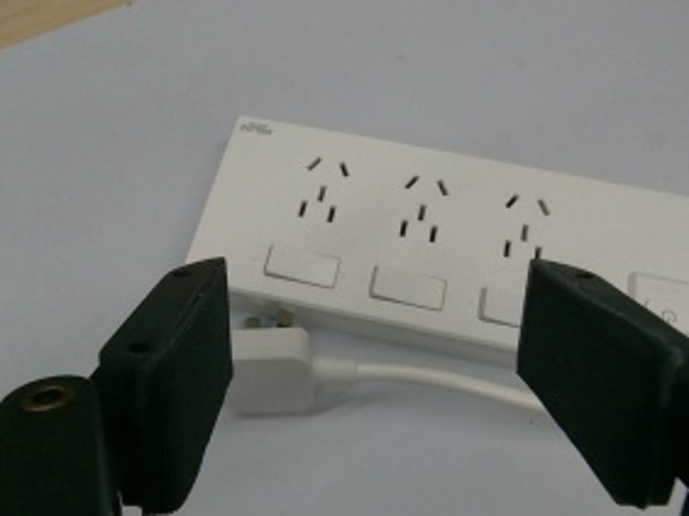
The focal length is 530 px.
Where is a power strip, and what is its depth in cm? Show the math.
Position in the image: (377, 235)
Edges: (439, 349), (474, 159)
Apparent size = √((474 - 439)² + (349 - 159)²) = 193 px
Actual size ≈ 8.7 cm
Depth = focal length × actual size / apparent size = 530 × 8.7 / 193 = 23.9 cm
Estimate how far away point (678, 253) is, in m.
0.220
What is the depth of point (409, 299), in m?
0.213
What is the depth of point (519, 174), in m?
0.235
